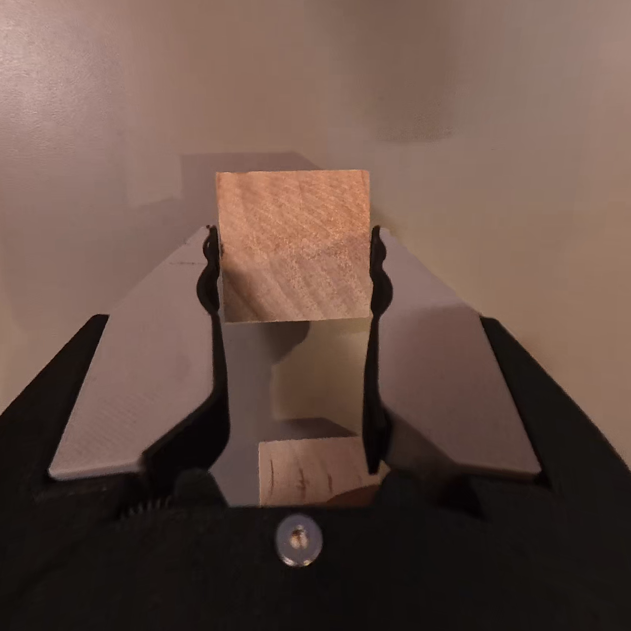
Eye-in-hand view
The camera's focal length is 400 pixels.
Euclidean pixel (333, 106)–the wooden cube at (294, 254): 82 millimetres.
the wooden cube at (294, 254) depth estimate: 129 millimetres.
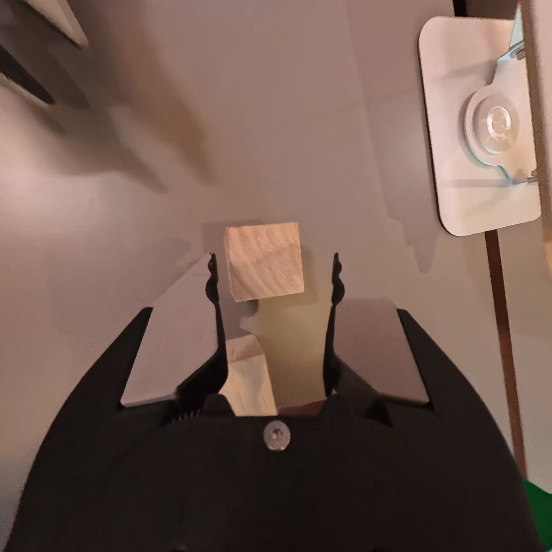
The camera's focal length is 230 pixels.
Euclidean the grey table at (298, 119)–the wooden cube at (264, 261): 146 millimetres.
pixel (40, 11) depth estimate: 89 millimetres.
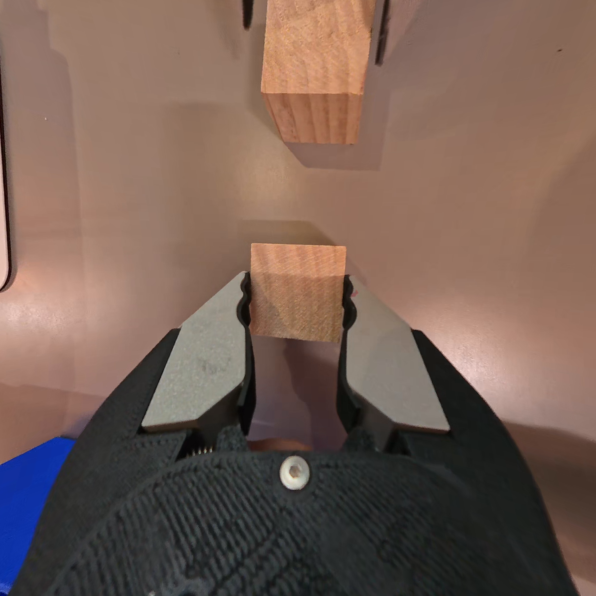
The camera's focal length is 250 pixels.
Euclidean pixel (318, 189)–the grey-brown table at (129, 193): 148 millimetres.
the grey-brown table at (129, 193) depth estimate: 196 millimetres.
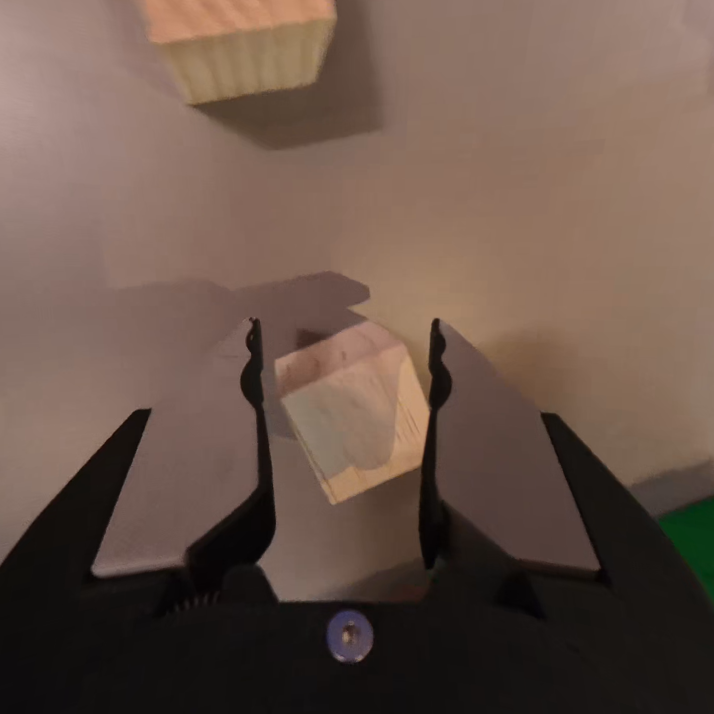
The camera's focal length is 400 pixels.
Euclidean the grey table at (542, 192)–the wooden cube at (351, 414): 143 millimetres.
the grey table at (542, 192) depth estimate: 195 millimetres.
